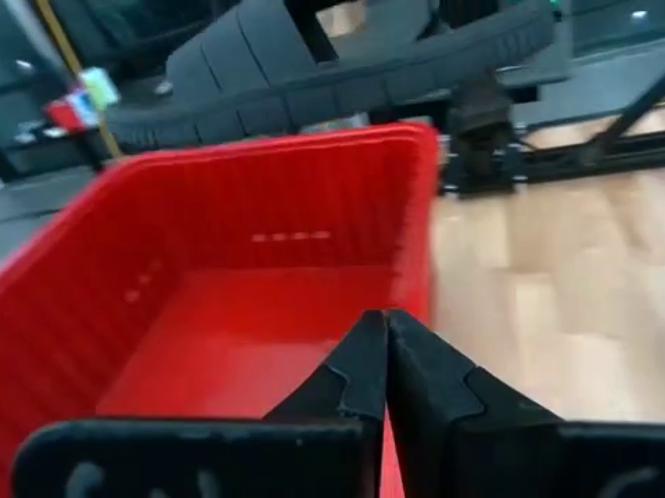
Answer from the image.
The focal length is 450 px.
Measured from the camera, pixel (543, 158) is 727 mm away.
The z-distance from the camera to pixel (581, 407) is 413 mm.
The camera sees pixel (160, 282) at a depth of 686 mm.
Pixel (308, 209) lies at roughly 619 mm from the camera.
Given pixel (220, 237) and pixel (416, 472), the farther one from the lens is pixel (220, 237).
